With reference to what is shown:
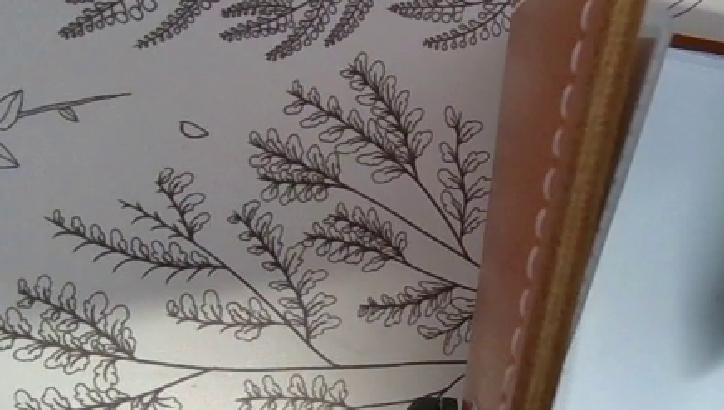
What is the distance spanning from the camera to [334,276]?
0.409ft

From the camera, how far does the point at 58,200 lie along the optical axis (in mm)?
114

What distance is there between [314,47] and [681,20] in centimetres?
6.7

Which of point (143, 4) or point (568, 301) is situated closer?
point (568, 301)

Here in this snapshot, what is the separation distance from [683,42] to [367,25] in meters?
0.059

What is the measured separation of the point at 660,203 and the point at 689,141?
12 millimetres

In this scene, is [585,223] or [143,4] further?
[143,4]

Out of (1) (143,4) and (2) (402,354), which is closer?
(1) (143,4)

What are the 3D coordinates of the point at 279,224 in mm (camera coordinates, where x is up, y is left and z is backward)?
(-3, 13, -121)

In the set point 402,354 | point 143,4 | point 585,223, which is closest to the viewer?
point 585,223

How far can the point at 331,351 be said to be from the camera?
0.419ft

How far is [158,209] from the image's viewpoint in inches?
4.61

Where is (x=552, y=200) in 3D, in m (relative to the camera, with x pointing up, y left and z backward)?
(0.000, -0.015, -0.056)

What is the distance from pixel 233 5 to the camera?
112 millimetres

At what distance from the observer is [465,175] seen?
0.125 meters

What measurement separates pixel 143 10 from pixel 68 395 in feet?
0.202

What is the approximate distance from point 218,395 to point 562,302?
3.28 inches

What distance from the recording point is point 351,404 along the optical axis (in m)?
0.131

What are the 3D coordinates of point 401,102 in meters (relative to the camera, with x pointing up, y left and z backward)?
(0.017, -0.007, -0.120)

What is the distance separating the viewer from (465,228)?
12.7 cm

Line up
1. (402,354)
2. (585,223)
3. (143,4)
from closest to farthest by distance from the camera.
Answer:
(585,223)
(143,4)
(402,354)

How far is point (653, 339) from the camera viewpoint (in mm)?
125
